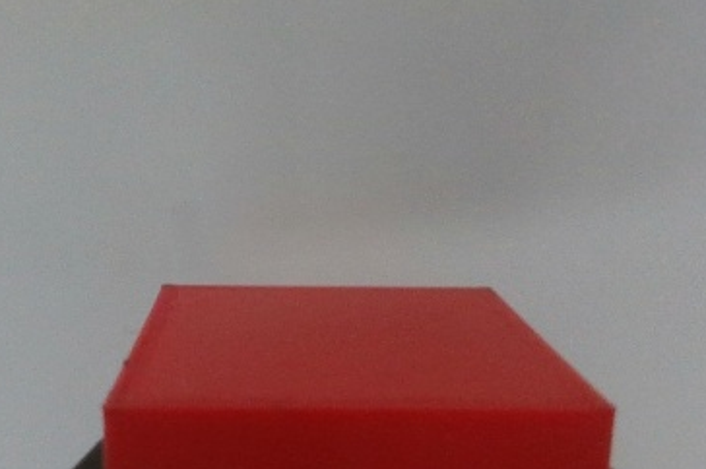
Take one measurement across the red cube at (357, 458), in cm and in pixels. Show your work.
Physical size ≈ 5.2 cm
Opposite edges: (103, 458), (608, 458)
Size in pixels = 608 - 103 = 505 px
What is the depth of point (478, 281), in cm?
17.1
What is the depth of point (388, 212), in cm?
16.7
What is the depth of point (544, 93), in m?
0.16
